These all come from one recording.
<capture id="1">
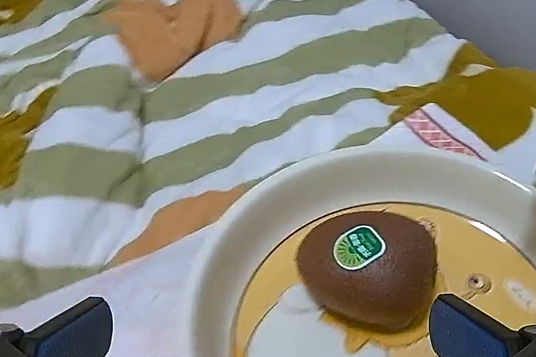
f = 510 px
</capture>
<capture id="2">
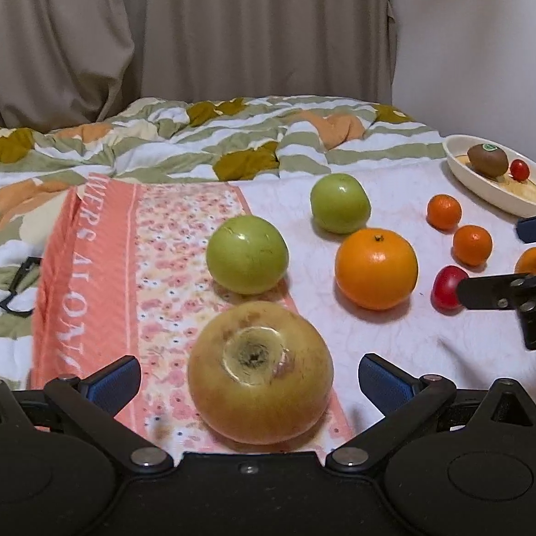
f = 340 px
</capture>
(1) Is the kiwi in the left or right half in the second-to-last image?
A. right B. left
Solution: A
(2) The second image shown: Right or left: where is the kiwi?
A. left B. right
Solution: B
